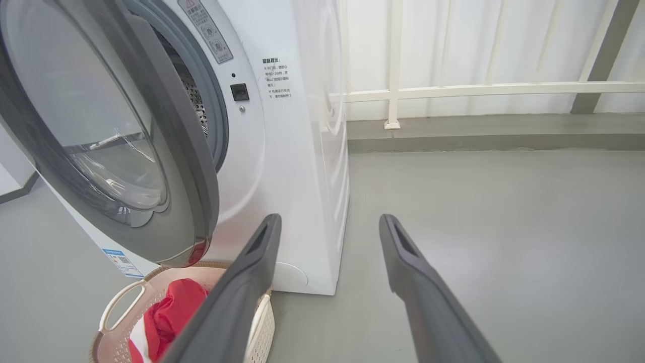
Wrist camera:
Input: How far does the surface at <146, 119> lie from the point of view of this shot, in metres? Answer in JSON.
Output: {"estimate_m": 0.214}
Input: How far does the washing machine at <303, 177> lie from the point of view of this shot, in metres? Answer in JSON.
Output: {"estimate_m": 0.388}
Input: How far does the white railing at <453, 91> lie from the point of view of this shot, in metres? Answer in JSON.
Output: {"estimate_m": 1.117}
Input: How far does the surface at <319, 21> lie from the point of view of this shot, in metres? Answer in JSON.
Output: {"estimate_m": 0.386}
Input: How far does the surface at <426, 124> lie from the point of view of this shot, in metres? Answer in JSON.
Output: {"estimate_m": 1.237}
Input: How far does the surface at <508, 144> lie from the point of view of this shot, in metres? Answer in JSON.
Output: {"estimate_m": 1.066}
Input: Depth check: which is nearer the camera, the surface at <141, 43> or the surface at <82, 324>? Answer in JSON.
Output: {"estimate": "surface at <141, 43>"}
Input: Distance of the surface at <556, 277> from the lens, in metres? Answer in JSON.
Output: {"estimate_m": 0.540}
